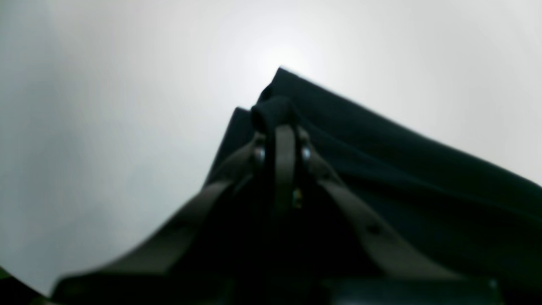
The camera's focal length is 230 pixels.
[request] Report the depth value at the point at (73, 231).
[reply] 17.0 cm
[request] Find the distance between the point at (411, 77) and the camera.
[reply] 21.1 cm
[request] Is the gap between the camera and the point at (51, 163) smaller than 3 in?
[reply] no
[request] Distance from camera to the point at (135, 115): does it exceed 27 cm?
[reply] no
